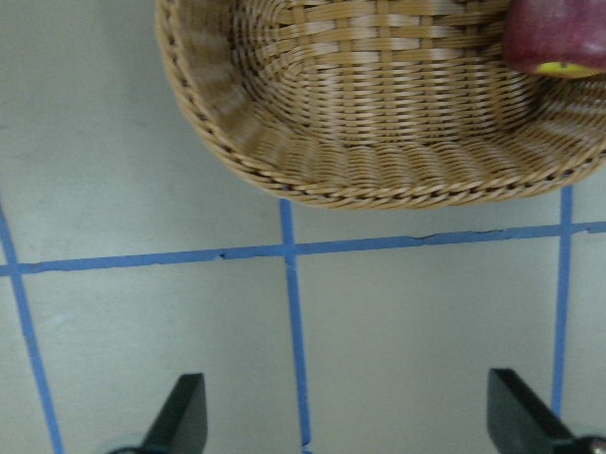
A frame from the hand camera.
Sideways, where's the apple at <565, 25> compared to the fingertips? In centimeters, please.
14.7 centimeters to the right.
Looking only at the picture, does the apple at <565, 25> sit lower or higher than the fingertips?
Higher.
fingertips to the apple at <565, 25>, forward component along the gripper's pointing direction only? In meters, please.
~0.146 meters.
